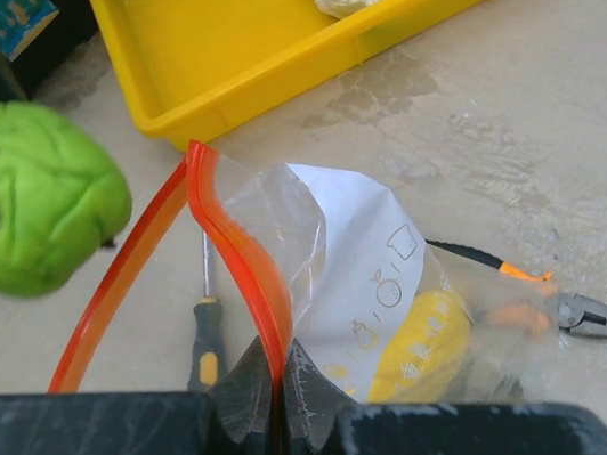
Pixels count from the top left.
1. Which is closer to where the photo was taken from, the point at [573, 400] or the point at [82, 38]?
point at [573, 400]
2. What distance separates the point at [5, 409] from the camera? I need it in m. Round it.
0.03
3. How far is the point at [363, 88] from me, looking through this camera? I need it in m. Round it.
0.42
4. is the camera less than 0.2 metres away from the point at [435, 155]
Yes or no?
no
